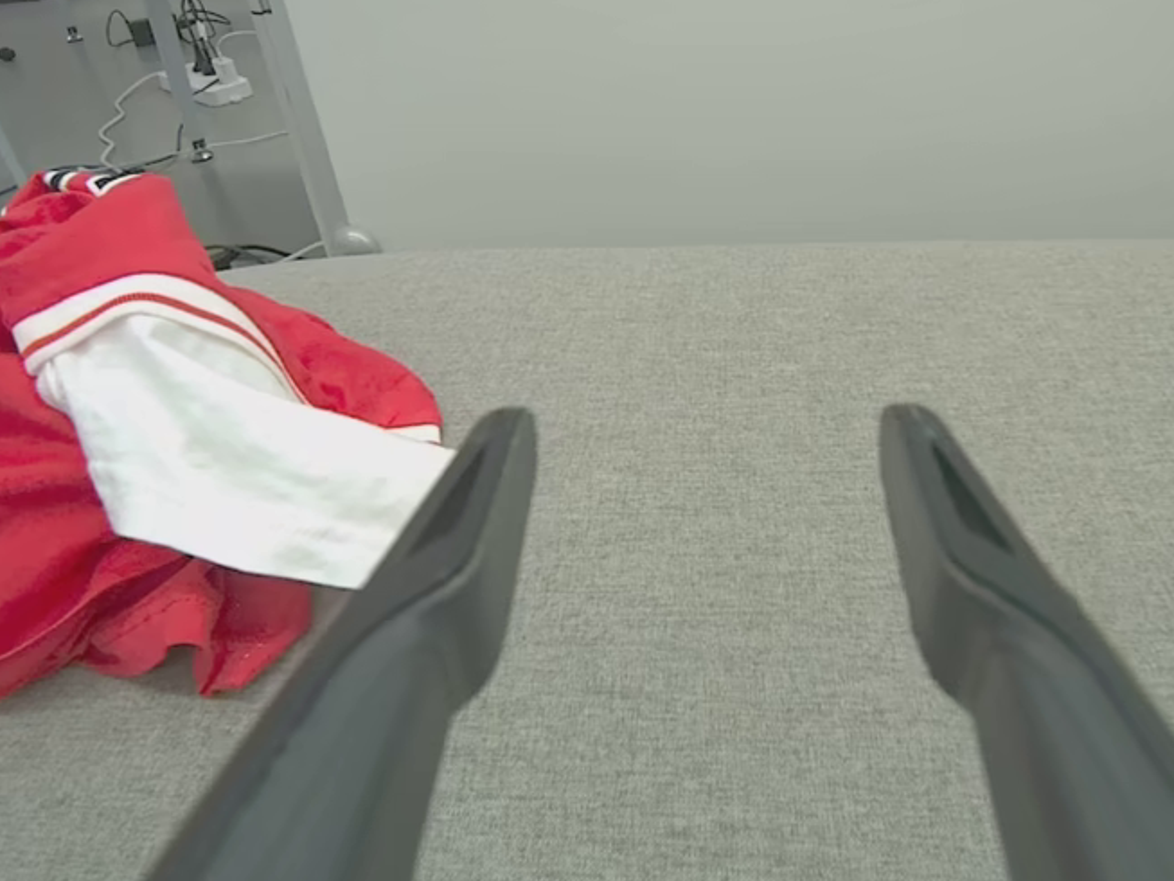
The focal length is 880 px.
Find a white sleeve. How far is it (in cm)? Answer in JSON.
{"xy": [227, 466], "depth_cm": 23.8}
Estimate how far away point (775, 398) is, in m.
0.337
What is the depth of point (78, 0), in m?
2.422
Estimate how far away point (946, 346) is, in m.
0.360
